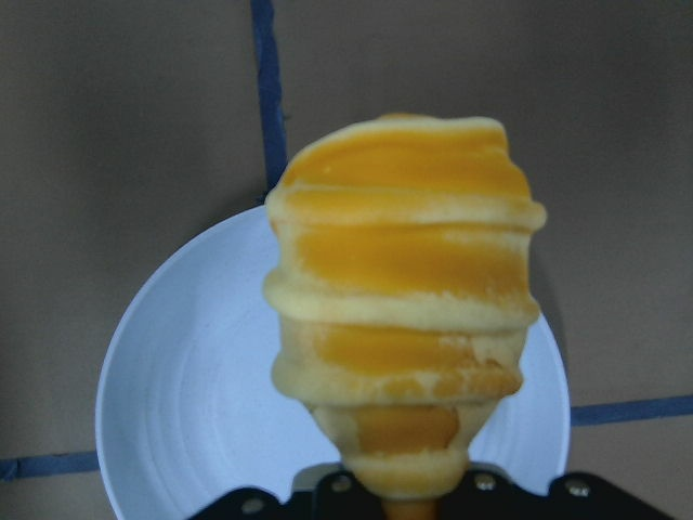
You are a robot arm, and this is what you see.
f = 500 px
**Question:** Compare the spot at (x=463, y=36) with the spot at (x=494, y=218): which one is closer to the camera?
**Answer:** The nearer one is the spot at (x=494, y=218).

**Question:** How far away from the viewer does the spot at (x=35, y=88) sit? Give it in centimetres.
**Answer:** Close to 22.0 cm.

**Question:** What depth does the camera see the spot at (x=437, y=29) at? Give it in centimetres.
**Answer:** It's roughly 22.3 cm from the lens.

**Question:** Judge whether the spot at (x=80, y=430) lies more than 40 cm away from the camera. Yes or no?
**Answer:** No.

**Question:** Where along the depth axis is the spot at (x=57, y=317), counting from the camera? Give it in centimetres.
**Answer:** It's 23.2 cm away.

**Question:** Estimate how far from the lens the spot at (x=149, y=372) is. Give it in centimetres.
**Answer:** Its depth is about 22.0 cm.

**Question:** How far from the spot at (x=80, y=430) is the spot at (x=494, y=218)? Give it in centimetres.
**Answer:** Approximately 22.4 cm.

